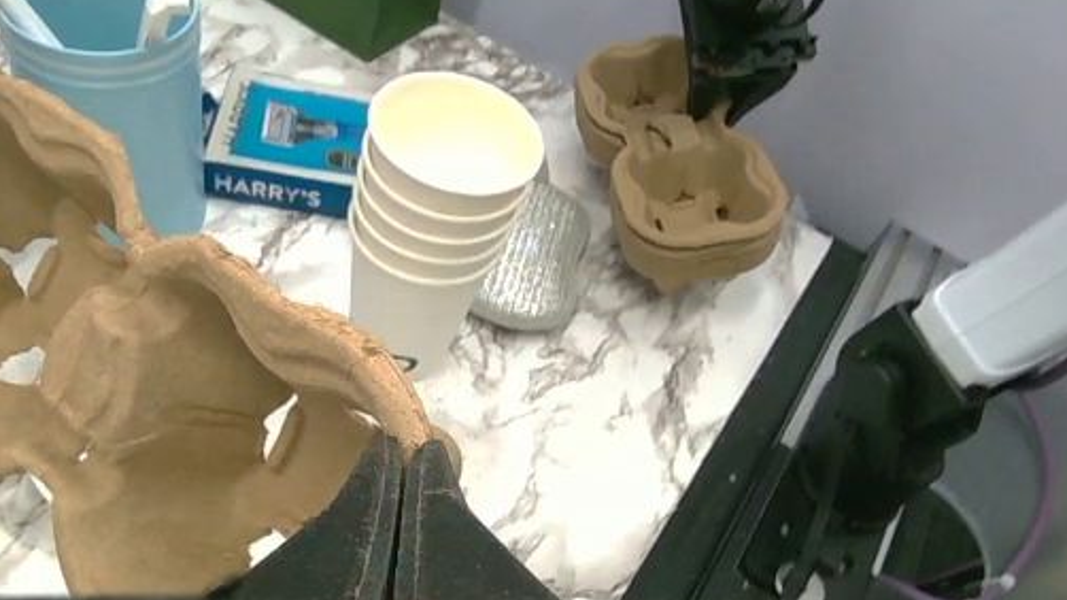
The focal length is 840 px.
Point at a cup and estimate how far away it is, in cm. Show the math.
Position in the image: (455, 145)
Edges: (368, 143), (543, 143)
Apparent span = 543 - 368 = 175 px
Actual span ≈ 8.9 cm
Depth = focal length × actual span / apparent span = 840 × 8.9 / 175 = 42.7 cm
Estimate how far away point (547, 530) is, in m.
0.486
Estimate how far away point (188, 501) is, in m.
0.209
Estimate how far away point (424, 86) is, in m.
0.422
